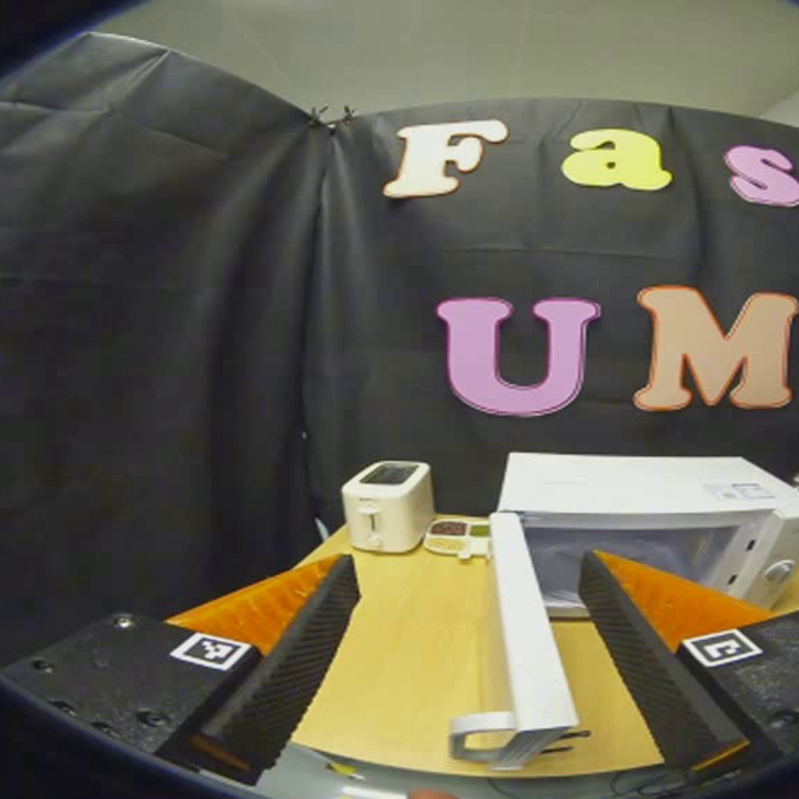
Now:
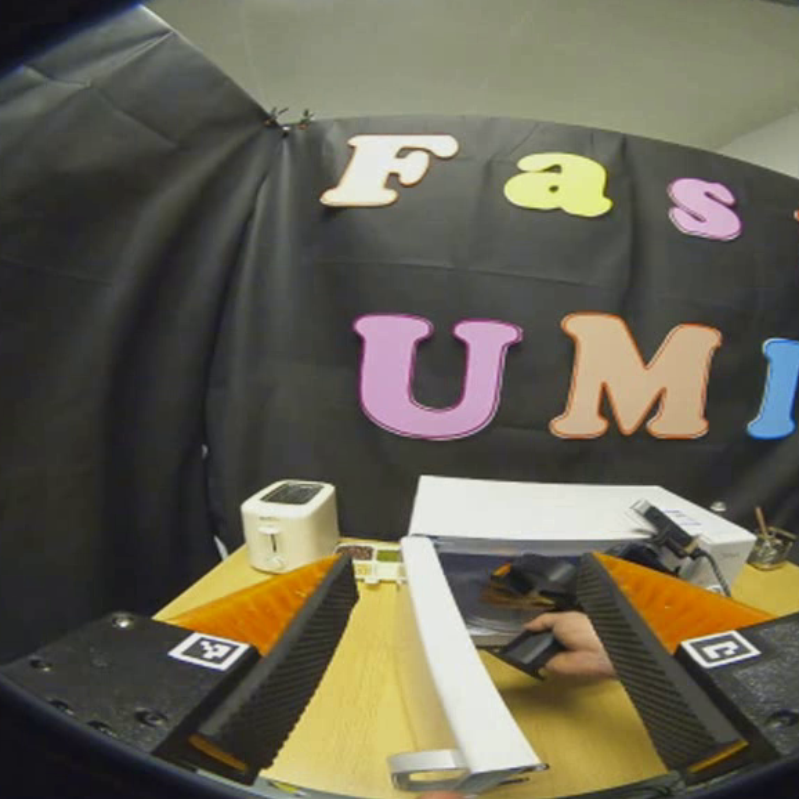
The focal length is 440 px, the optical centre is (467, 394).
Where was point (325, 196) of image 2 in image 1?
[387, 189]
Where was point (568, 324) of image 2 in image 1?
[645, 298]
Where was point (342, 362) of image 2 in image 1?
[428, 346]
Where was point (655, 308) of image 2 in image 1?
[730, 279]
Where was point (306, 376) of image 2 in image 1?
[395, 363]
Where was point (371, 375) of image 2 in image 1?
[457, 357]
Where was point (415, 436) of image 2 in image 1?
[504, 413]
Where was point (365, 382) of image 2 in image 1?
[452, 364]
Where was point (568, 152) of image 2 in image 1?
[618, 128]
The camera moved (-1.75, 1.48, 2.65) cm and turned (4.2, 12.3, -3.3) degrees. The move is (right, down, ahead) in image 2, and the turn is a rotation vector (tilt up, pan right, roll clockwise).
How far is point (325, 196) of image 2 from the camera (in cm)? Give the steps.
In image 1: (387, 189)
Lens distortion: too large to triangulate
Estimated depth ≈ 72.3 cm
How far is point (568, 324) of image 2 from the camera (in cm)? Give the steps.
In image 1: (645, 298)
Lens distortion: too large to triangulate
Estimated depth ≈ 74.6 cm
